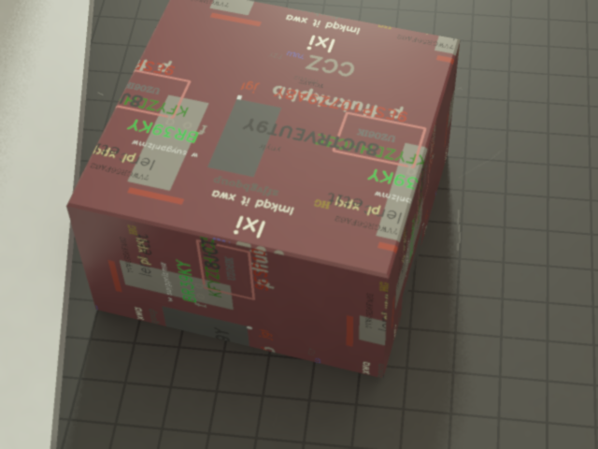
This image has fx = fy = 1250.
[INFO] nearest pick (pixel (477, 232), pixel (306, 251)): pixel (306, 251)
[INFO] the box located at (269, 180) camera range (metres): 0.360
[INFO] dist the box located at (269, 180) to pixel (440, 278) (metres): 0.077
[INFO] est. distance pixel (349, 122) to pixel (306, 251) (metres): 0.049
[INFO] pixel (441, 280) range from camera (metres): 0.406
